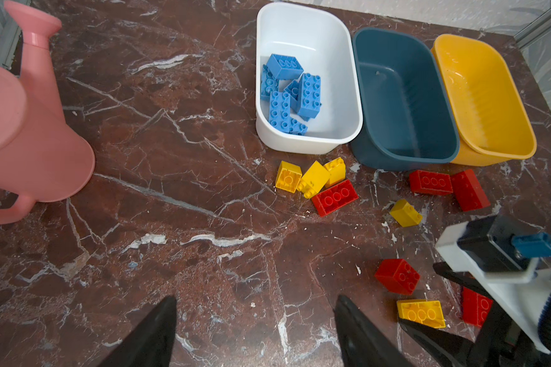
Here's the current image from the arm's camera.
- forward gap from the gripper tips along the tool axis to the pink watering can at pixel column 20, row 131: 0.125 m.
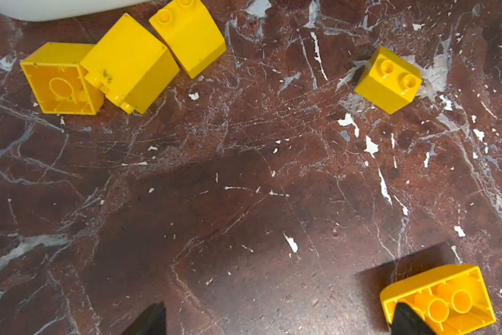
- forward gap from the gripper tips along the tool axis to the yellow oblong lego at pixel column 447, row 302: 0.059 m.
